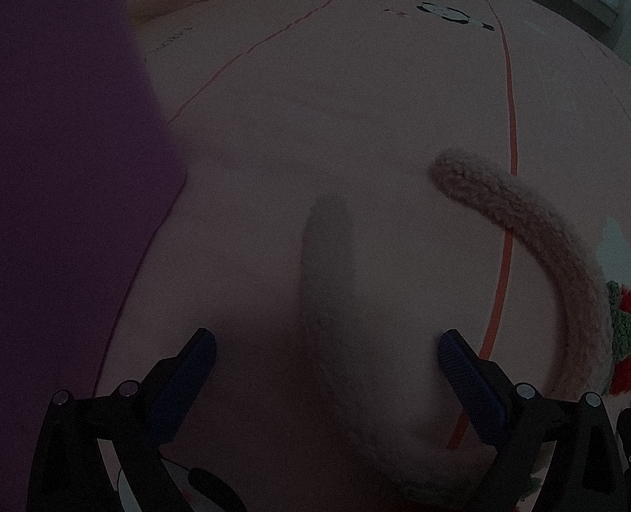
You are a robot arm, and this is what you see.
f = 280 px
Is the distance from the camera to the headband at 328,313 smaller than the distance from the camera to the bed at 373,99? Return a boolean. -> true
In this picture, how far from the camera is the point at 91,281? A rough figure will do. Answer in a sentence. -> I'd estimate 0.10 meters.
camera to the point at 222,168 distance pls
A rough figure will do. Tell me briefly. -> 0.16 meters from the camera.
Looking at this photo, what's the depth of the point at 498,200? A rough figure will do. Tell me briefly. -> About 0.12 meters.
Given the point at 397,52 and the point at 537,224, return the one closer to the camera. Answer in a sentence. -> The point at 537,224 is closest.
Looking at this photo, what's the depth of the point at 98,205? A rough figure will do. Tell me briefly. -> 0.09 meters from the camera.
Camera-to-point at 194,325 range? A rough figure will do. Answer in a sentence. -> It's roughly 0.12 meters from the lens.
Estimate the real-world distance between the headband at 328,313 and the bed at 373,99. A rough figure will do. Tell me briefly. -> Somewhere around 0.16 meters.
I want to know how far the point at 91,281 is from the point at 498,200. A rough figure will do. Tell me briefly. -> Best guess: 0.20 meters.
